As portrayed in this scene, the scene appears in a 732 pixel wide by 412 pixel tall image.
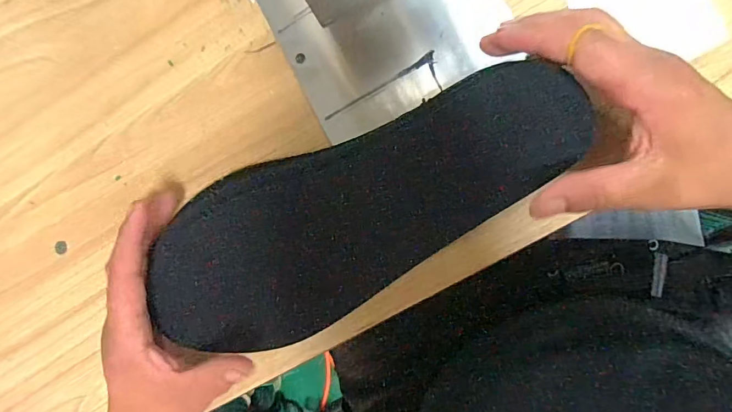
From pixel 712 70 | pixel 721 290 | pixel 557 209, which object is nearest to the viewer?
pixel 557 209

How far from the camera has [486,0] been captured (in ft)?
0.957

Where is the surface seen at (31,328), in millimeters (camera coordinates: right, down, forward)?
(-257, 94, 339)

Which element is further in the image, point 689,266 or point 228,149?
point 689,266

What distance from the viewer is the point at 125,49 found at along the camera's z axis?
33.9 cm

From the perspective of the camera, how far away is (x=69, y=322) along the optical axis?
1.106 ft

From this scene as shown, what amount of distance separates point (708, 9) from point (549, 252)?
0.863ft

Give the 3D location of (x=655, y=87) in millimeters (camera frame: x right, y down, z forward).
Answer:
(132, -54, 202)

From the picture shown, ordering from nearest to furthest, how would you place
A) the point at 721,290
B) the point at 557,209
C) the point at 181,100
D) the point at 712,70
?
1. the point at 557,209
2. the point at 712,70
3. the point at 181,100
4. the point at 721,290

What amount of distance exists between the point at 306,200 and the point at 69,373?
23.4cm

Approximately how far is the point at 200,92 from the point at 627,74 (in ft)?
0.888

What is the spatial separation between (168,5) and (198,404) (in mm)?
279

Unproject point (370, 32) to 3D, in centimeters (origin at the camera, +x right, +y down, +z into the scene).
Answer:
(0.3, -12.0, 30.5)

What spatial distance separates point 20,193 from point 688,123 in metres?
0.440

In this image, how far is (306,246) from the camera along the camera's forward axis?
0.930 ft

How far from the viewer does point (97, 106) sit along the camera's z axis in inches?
13.48

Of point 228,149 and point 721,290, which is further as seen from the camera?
point 721,290

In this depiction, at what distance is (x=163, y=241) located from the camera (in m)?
0.283

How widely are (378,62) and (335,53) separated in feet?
0.103

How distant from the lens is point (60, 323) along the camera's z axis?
338 mm

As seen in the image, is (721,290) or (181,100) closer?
(181,100)

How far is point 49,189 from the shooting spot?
34.1 cm

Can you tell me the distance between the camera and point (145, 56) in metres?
0.336
